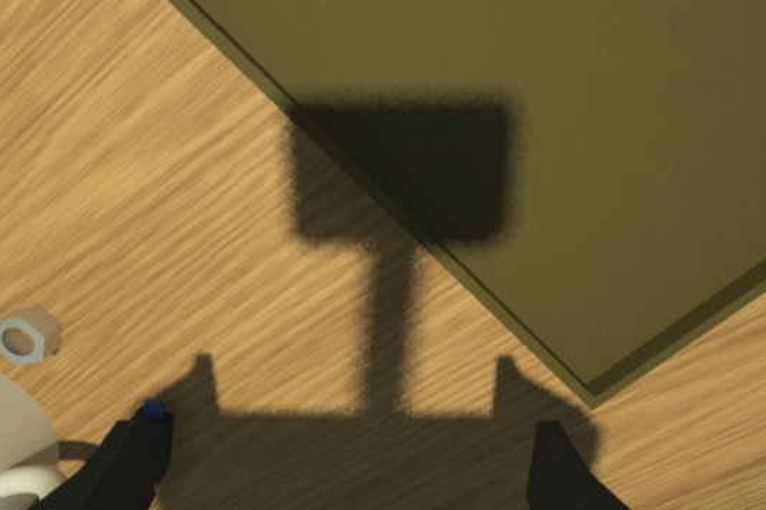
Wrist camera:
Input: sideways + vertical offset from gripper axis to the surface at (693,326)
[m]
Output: 0.120m to the right / 0.011m up
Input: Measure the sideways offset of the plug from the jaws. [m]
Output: 0.080m to the left
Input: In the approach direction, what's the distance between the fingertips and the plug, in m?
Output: 0.058m
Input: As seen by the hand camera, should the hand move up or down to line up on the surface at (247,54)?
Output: up
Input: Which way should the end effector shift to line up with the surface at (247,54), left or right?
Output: left
